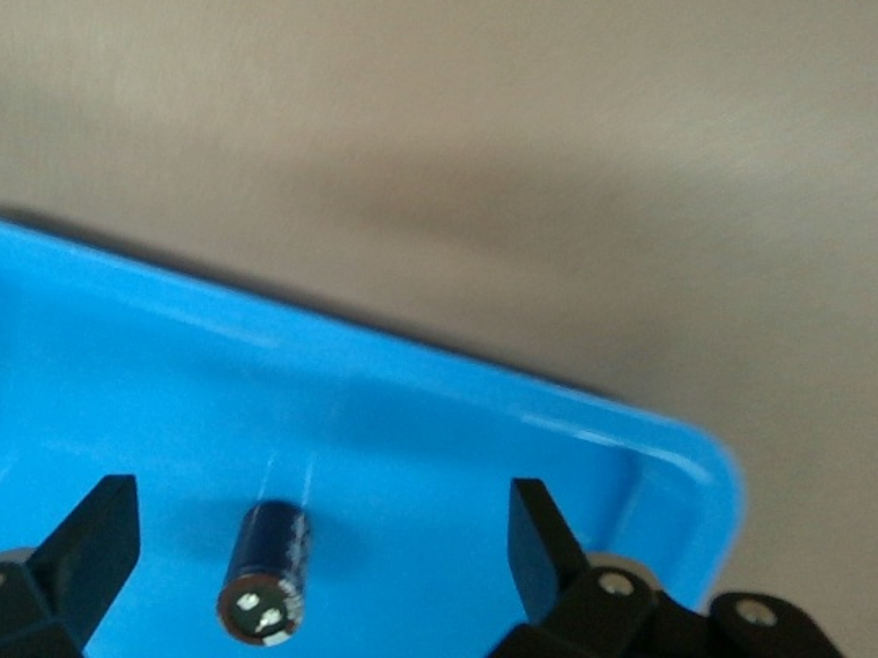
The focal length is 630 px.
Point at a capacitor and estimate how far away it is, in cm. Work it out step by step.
Pixel: (262, 593)
Edge pixels: (228, 569), (304, 576)
Size in the image = sqrt((304 - 228)**2 + (576 - 569)**2) = 76 px
True size ~ 2.7 cm
Distance = focal length * true size / size in the image = 630 * 2.7 / 76 = 22.4 cm
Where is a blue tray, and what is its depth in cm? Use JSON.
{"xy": [20, 364], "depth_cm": 24.8}
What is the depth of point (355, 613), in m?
0.275
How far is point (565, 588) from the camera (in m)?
0.111
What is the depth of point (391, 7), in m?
0.222
